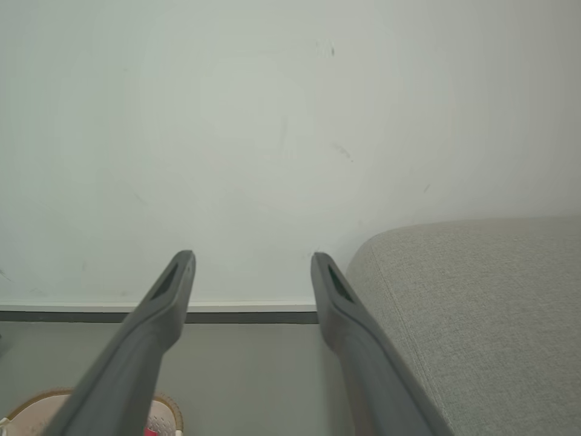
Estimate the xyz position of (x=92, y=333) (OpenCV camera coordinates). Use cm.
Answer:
(-54.6, 31.8, 73.6)

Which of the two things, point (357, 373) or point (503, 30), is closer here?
point (357, 373)

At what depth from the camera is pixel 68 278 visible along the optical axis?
0.711 m

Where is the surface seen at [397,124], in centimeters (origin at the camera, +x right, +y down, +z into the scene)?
(18.6, -16.4, 55.6)

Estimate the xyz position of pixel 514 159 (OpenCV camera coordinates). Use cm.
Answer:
(40.6, -10.5, 58.1)

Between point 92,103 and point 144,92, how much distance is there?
10.9 cm

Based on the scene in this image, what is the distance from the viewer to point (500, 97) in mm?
537

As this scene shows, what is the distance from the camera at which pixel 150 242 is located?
663mm

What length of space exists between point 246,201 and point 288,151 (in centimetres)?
13.3

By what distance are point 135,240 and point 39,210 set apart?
238mm

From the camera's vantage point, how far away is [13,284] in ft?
2.371

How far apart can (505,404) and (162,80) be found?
62.8 centimetres

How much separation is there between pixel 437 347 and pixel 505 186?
0.453m

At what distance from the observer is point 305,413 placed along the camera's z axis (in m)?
0.546

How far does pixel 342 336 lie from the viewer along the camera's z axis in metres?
0.079

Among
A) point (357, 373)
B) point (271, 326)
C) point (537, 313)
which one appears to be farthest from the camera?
point (271, 326)

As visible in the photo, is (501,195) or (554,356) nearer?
(554,356)

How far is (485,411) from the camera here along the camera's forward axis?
8.86 inches

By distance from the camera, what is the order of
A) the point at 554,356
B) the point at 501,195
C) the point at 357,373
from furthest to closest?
the point at 501,195
the point at 554,356
the point at 357,373

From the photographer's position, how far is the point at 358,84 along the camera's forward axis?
52.9cm

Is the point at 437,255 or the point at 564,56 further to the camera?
the point at 564,56

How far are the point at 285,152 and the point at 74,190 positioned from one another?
470 mm

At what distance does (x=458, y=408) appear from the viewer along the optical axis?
0.771 feet
